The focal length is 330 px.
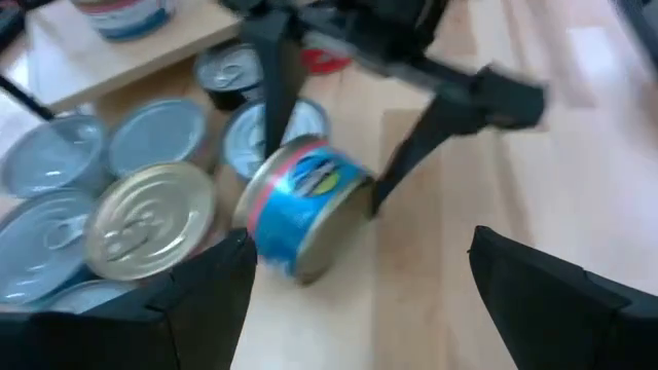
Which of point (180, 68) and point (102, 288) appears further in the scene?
point (180, 68)

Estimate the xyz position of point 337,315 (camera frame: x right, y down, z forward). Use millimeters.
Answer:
(4, 81, 212)

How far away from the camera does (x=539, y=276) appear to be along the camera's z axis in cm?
7.4

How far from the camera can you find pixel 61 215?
9.49 inches

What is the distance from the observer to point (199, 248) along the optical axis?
0.687 feet

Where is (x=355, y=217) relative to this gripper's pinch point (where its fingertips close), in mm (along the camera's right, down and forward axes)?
(3, -2, 85)

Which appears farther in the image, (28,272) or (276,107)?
(28,272)

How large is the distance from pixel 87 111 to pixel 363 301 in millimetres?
347

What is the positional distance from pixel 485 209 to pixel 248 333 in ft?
0.603

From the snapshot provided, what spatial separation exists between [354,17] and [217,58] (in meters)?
0.199

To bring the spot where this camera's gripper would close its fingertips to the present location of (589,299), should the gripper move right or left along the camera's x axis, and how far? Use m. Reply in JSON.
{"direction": "right", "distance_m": 0.038}

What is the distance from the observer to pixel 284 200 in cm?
16.9

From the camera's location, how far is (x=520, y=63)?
12.31 inches

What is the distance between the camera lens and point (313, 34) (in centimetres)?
18.7

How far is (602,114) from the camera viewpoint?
27.0cm

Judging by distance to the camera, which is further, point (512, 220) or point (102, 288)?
point (512, 220)

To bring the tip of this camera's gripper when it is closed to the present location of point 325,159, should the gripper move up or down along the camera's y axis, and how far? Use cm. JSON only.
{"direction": "up", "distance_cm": 3.4}

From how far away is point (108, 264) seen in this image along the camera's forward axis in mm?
202

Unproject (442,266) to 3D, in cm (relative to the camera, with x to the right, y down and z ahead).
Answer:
(7.3, 5.2, 22.1)

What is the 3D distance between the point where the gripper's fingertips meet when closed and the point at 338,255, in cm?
12.7

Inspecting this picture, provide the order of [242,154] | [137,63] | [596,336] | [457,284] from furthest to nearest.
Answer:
[137,63]
[242,154]
[457,284]
[596,336]

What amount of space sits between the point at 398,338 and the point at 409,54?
164 millimetres

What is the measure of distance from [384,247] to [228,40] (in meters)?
0.258

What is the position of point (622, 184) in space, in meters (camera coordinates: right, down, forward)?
(0.208, -0.003, 0.236)

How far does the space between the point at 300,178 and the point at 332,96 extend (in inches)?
6.68

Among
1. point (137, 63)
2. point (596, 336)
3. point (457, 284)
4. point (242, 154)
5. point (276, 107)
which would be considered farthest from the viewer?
point (137, 63)

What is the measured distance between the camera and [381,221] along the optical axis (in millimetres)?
243
